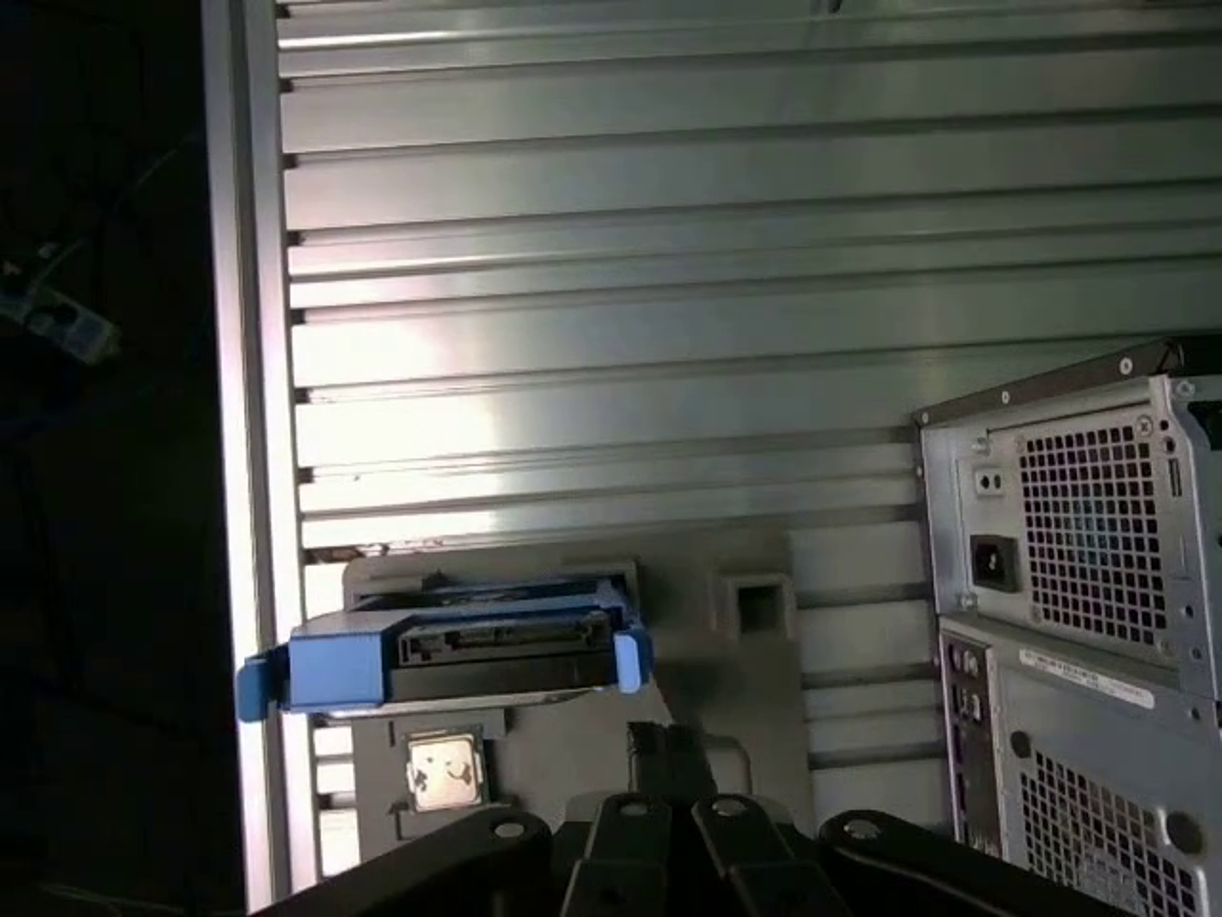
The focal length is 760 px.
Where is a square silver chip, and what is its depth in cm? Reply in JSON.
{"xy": [443, 763], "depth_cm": 34.8}
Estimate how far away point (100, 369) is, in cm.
118.4
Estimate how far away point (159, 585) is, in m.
1.172
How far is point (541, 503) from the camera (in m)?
0.376
